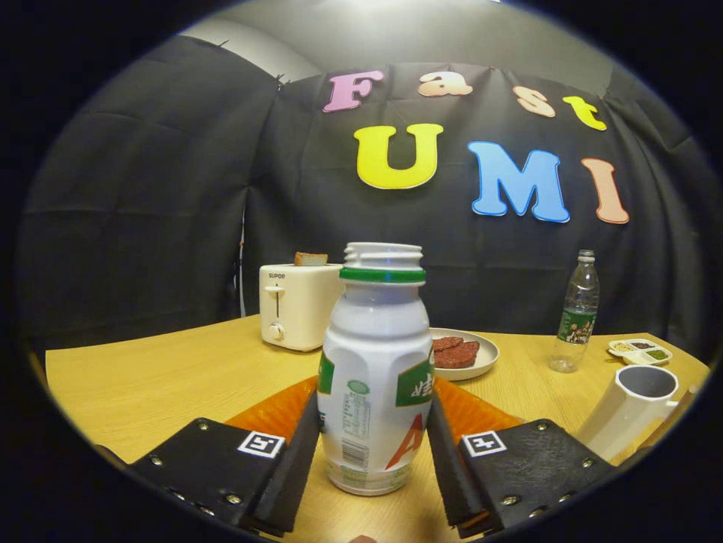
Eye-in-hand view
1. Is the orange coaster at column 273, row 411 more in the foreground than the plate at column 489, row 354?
yes
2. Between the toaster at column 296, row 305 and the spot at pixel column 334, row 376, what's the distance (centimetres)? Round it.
30 centimeters
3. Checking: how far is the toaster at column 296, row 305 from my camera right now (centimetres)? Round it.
38 centimeters
